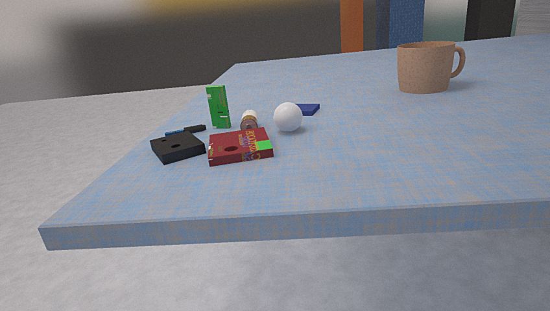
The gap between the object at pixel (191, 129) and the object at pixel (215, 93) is 1.1 centimeters.
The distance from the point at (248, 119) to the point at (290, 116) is 6.4 centimeters.
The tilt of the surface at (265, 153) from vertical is 0°.
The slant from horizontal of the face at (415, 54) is 89°.
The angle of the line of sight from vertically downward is 68°.
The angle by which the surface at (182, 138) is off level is 0°.
